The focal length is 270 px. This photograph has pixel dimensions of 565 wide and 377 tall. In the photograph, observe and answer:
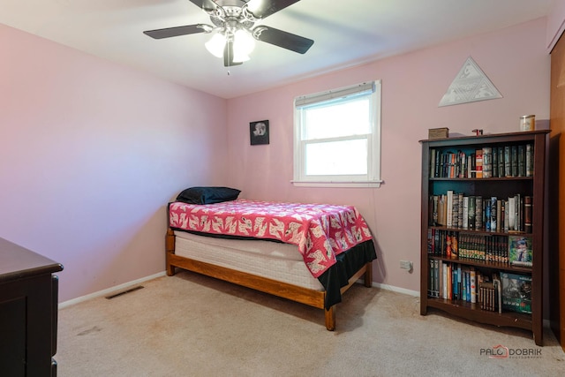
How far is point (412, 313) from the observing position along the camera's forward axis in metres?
2.21

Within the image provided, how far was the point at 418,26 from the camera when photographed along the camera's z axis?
2.12 meters

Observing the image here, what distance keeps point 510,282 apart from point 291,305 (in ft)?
5.58

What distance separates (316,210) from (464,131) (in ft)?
4.79

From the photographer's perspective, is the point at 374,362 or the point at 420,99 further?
the point at 420,99

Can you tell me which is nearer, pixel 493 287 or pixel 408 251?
pixel 493 287

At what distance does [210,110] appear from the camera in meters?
3.77

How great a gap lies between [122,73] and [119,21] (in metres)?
0.89

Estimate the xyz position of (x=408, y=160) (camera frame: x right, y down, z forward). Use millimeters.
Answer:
(1221, -274, 2578)

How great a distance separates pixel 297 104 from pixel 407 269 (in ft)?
7.22

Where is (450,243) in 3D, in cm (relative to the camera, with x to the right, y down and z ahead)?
(138, 45, 219)

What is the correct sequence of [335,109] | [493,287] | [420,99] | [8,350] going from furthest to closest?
[335,109], [420,99], [493,287], [8,350]

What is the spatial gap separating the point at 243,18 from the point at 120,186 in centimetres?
210

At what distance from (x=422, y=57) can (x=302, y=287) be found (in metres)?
2.35

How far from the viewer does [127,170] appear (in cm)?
284

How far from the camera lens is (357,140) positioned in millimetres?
2922

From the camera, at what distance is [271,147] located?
11.7 ft

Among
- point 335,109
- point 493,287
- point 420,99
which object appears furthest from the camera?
point 335,109

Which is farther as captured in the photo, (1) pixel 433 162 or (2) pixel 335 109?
(2) pixel 335 109

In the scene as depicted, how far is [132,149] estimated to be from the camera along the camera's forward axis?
288 cm

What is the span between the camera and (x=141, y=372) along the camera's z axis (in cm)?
156

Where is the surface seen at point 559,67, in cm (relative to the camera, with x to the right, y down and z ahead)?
(188, -82, 180)

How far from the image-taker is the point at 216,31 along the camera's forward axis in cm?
211
